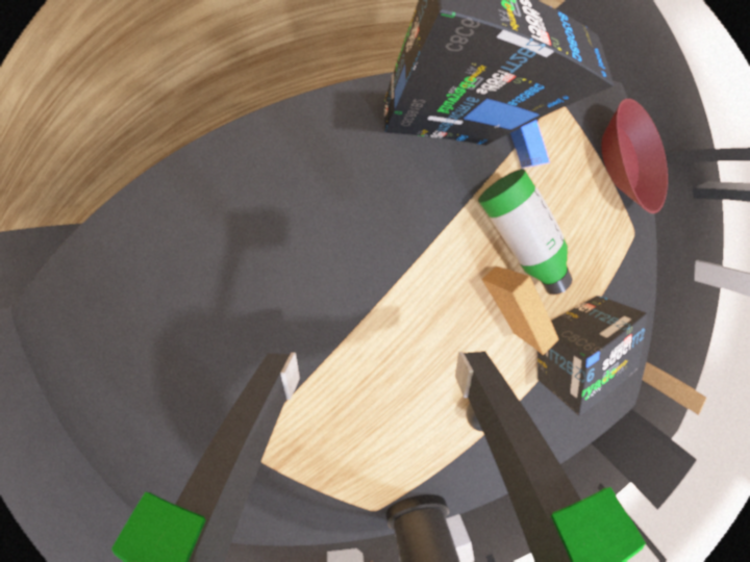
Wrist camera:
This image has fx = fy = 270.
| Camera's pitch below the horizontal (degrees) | 77 |
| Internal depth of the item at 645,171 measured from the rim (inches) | 1.5 |
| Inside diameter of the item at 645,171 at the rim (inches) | 5.2 |
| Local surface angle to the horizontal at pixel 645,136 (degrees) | 58 |
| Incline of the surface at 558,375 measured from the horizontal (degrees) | 90 |
